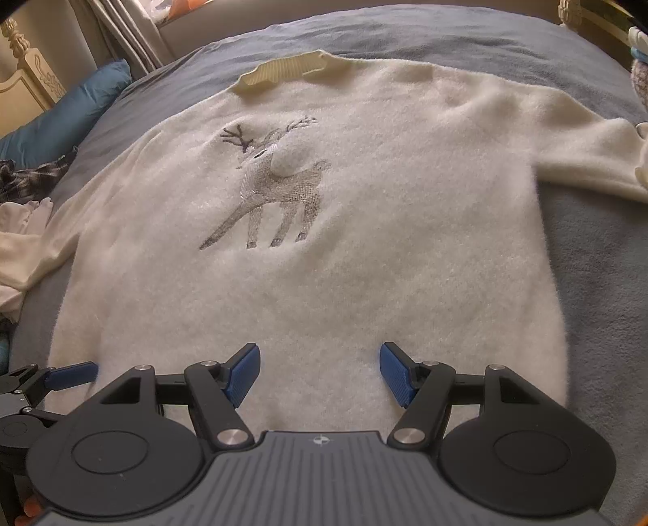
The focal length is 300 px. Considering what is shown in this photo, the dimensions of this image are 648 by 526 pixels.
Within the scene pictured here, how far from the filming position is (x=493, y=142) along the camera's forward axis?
212 mm

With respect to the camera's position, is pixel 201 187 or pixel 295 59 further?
pixel 295 59

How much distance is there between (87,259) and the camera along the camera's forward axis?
0.900 feet

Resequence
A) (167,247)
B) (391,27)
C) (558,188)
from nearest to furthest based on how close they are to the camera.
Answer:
(558,188)
(167,247)
(391,27)

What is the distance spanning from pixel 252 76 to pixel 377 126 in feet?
0.727

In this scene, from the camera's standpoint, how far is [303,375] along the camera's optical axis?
0.172 m

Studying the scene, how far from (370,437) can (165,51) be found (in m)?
1.916

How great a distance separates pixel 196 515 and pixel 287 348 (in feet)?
0.477

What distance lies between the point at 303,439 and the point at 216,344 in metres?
0.150

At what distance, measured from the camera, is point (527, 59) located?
300 millimetres

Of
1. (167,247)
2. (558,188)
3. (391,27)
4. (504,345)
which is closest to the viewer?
(504,345)

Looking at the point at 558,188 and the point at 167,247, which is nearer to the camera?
the point at 558,188

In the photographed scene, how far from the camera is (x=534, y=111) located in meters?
0.222

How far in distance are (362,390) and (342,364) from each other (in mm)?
19

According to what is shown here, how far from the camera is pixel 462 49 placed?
339mm

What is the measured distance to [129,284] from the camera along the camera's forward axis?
0.244 metres

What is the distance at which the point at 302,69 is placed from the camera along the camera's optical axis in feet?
1.117

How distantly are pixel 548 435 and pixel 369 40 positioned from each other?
1.920 feet

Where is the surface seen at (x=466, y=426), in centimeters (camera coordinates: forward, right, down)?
(6.1, 3.5, 3.5)

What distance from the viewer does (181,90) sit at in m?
0.500

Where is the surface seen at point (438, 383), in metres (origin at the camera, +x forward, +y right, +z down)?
(0.086, 0.036, 0.032)

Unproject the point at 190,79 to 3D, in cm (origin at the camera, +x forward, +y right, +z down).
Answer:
(52.5, -29.5, -45.5)
